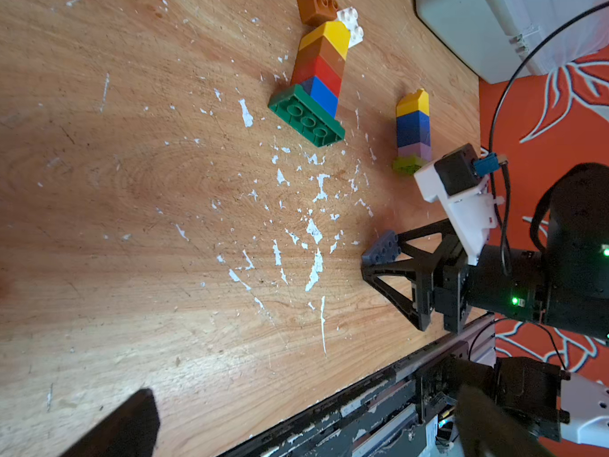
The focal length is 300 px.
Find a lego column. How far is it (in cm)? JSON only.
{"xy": [413, 107], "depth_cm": 38.5}
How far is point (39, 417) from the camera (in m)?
0.142
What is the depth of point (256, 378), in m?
0.229
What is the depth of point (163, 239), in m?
0.184
